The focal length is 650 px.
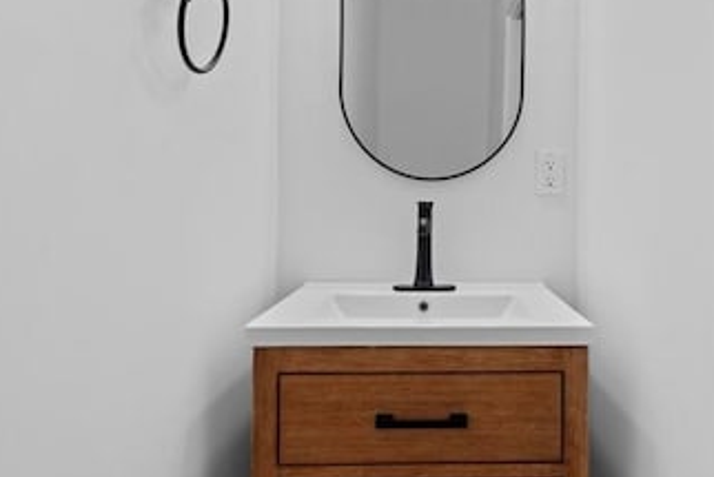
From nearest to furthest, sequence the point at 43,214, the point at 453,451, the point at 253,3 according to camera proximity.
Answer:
the point at 43,214, the point at 453,451, the point at 253,3

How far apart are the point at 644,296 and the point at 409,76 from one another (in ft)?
3.04

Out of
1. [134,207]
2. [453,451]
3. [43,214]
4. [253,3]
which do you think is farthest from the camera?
[253,3]

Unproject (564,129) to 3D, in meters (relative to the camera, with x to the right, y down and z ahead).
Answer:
(0.59, -0.31, 1.76)

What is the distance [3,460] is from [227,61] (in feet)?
2.89

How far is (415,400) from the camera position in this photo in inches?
48.7

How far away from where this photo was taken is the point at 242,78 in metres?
1.49

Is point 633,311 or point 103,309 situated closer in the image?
point 103,309

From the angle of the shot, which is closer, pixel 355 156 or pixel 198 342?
pixel 198 342

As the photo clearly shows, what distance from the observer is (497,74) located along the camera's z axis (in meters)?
1.76

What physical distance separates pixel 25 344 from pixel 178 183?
1.45 ft

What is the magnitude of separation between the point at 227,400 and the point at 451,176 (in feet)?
2.66

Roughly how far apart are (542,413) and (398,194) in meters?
0.79

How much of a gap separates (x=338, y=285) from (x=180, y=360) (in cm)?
68

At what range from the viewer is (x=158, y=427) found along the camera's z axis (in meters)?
1.11

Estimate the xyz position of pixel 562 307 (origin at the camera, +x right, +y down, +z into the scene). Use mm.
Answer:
(452, 149, 1388)

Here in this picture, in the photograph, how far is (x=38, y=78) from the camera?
2.53 ft

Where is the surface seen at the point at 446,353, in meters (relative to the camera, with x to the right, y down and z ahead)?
(0.17, 0.21, 1.23)

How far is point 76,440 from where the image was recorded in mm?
875

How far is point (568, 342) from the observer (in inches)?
47.1

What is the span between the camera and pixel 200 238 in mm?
1250

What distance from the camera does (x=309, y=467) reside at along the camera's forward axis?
125cm

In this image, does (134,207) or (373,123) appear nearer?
(134,207)
